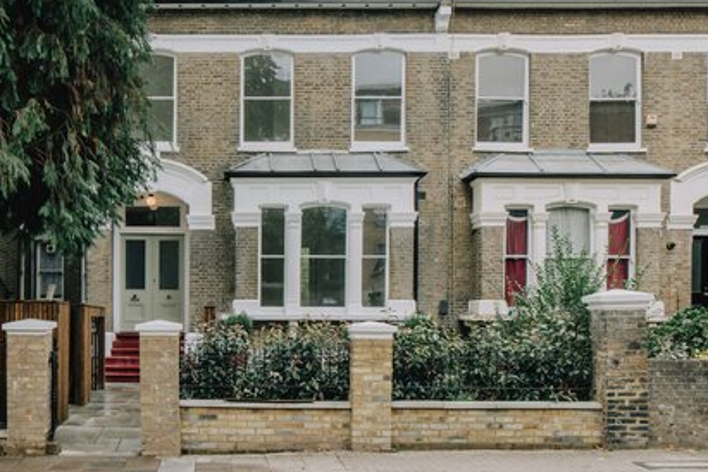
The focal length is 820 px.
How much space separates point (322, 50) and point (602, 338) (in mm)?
9865

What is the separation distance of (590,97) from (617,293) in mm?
8785

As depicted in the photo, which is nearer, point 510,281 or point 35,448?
point 35,448

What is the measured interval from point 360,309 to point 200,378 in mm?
7108

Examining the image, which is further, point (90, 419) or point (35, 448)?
point (90, 419)

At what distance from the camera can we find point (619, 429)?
1087 cm

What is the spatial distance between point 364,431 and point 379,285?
7339 millimetres

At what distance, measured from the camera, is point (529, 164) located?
17902 millimetres

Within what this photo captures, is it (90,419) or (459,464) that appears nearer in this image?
(459,464)

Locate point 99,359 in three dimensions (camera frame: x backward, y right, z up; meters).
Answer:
(-15.11, -4.73, -2.28)

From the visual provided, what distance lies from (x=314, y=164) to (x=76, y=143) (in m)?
7.29

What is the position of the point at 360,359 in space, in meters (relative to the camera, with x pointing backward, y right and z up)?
(-10.59, 0.08, -1.58)

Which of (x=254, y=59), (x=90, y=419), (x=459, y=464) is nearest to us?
(x=459, y=464)

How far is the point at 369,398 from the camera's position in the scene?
10.6 m

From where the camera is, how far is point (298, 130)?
1820cm

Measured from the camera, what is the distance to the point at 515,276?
17963 mm

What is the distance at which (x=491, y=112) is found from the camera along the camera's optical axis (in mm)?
18475

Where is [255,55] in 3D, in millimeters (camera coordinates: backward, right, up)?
(-18149, -2211, 4052)

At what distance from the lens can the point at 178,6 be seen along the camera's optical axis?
17680 mm

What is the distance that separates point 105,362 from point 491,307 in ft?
26.5

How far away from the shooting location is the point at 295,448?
10.5 meters

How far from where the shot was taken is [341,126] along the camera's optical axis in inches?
719

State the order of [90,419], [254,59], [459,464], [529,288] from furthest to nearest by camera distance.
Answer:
1. [254,59]
2. [529,288]
3. [90,419]
4. [459,464]
